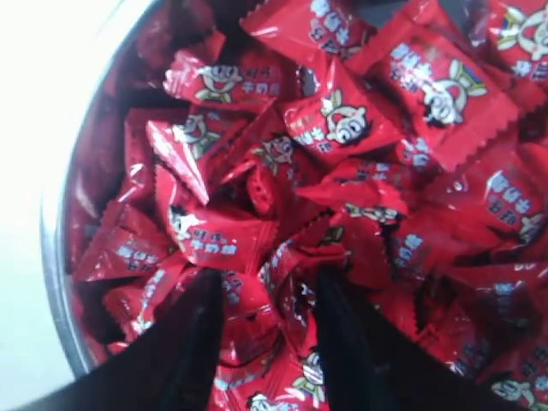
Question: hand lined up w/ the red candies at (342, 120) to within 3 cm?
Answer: No

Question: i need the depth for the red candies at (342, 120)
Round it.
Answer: 11 cm

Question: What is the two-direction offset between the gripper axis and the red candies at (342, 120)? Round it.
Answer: Right: 2 cm / up: 5 cm

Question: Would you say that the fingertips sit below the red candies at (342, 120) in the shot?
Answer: Yes

